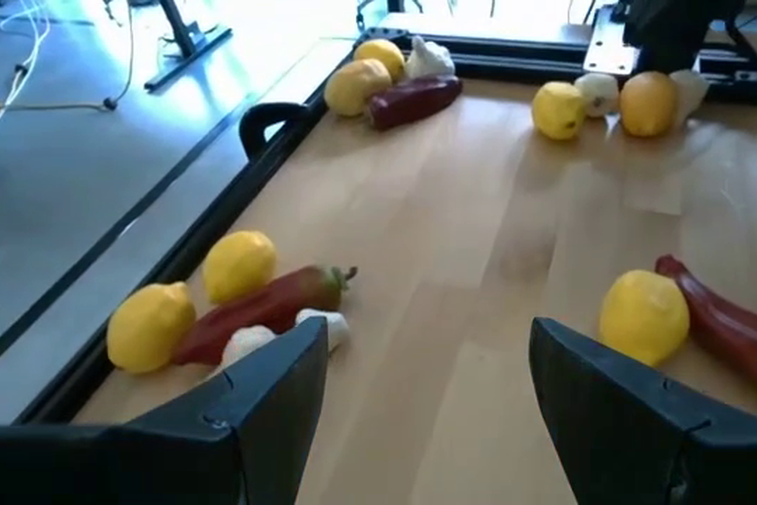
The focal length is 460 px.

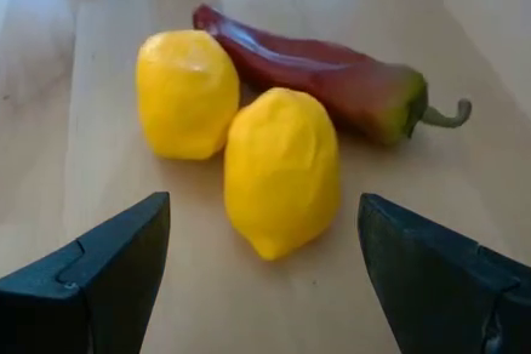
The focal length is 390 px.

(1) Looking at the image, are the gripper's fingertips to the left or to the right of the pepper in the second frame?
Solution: left
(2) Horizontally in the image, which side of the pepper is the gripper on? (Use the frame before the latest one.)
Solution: left
